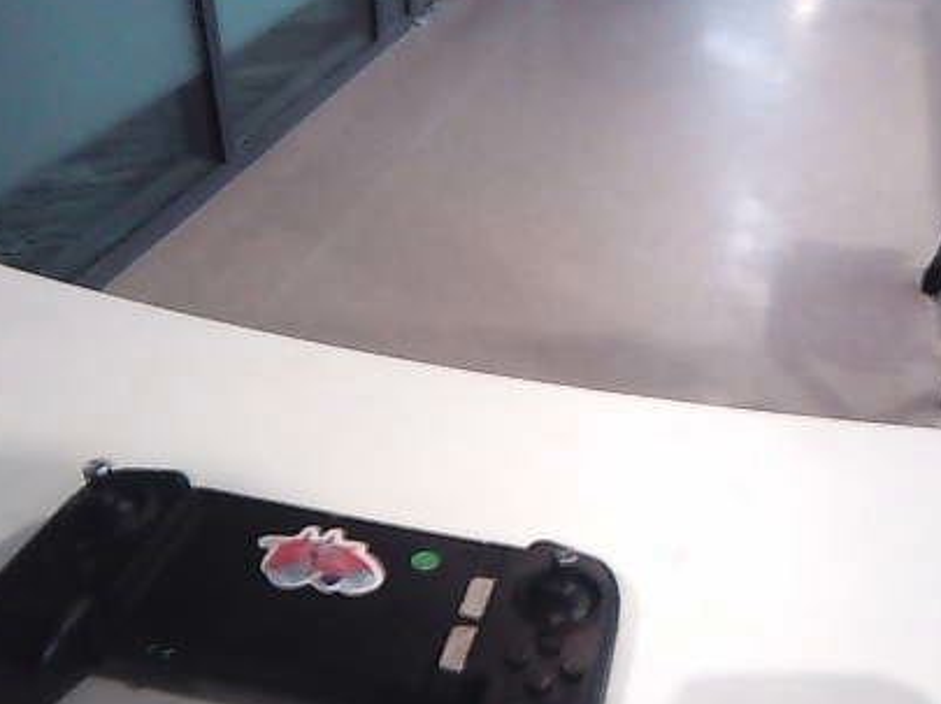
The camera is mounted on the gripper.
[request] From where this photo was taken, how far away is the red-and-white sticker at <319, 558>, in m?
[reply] Approximately 0.39 m.
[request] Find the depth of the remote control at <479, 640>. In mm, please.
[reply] 350 mm from the camera.
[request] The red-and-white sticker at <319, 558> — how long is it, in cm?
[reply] My estimate is 4 cm.
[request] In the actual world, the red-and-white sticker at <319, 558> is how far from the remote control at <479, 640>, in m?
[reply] Estimated: 0.08 m.
